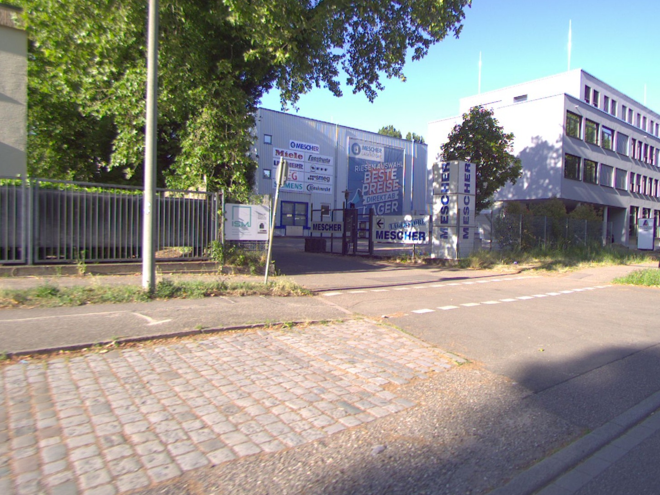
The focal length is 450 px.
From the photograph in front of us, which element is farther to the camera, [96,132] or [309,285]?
[96,132]

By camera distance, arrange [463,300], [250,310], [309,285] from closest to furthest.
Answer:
[250,310] < [463,300] < [309,285]

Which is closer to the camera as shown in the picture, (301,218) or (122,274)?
(122,274)

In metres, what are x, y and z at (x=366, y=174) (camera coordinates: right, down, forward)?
(4.33, -8.07, 51.68)

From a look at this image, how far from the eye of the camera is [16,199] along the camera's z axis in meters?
10.3

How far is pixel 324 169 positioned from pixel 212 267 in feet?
121

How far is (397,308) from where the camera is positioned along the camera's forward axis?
835 cm

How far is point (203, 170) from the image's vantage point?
13.6 metres

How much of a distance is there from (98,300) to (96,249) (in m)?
4.92

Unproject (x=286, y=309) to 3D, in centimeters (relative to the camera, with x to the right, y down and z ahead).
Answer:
(-69, 97, 736)

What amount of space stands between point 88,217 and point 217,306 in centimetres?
565

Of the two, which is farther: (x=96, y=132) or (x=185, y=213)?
(x=96, y=132)

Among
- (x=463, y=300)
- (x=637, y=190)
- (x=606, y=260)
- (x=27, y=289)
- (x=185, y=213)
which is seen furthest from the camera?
(x=637, y=190)

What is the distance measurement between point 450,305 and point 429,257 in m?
11.6

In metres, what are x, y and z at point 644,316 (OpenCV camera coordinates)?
(5.88, 1.25, 8.04)

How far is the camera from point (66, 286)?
27.8 feet

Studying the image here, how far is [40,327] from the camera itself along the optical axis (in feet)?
18.5

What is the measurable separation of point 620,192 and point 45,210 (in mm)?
45595

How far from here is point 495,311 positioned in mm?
8115

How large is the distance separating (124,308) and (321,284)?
523 cm

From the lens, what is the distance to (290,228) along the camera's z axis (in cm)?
4619

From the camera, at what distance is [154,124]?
8189 mm

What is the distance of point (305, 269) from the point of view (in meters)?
15.2
